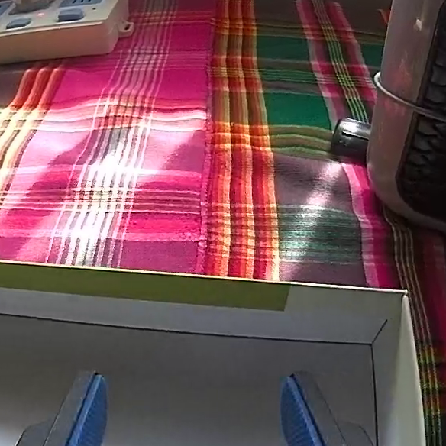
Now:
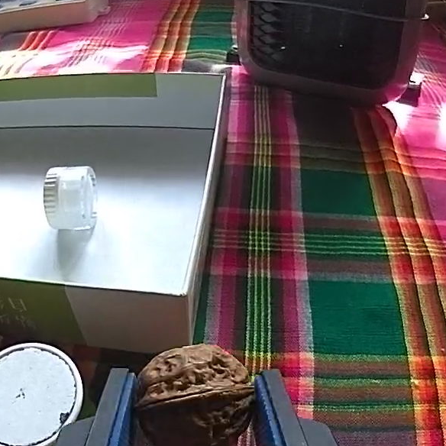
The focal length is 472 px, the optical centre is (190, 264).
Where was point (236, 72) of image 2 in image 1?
[356, 187]
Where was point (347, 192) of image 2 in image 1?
out of view
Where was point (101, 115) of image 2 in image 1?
[183, 326]
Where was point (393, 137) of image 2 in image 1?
out of view
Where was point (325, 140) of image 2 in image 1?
out of view
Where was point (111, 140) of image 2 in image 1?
[204, 369]
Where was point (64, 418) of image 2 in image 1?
out of view
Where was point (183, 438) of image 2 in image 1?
out of view
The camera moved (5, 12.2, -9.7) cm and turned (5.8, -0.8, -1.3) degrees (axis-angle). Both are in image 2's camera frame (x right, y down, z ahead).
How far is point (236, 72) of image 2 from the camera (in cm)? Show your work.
Same point in image 1: (356, 187)
Lens distortion: too large to triangulate
Depth by eye ~ 31.4 cm
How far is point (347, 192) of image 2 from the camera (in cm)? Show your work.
Same point in image 1: out of view, so can't triangulate
Depth by eye ~ 22.4 cm
